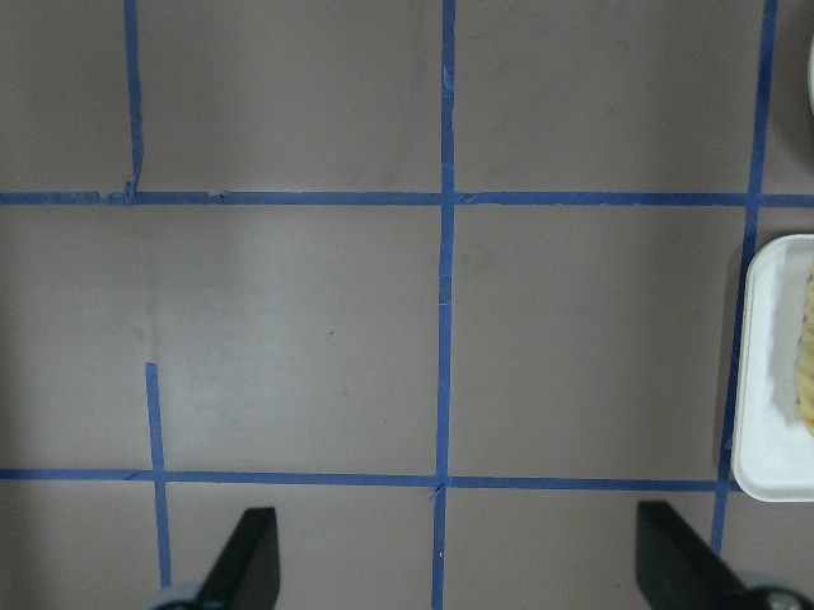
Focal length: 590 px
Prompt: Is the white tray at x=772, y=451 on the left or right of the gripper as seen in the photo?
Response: right

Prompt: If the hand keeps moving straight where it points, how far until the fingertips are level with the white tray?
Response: about 32.2 centimeters

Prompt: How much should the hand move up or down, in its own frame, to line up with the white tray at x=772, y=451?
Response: down 9.5 centimeters

